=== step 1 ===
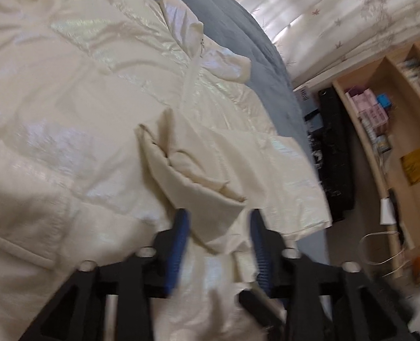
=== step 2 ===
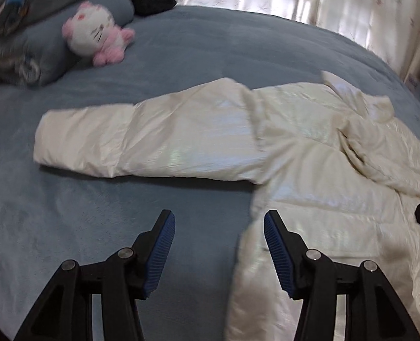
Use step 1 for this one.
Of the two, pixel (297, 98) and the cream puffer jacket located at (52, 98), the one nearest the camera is the cream puffer jacket located at (52, 98).
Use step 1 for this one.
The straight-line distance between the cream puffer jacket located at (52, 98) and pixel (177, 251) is 13.7 cm.
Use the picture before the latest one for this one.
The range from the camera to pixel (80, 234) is 10.1 cm.
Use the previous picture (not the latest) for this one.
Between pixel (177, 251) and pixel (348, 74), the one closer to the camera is pixel (177, 251).
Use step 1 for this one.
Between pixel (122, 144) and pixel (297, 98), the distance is 138.1 cm.
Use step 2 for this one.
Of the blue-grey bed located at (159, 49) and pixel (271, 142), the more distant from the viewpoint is the blue-grey bed located at (159, 49).
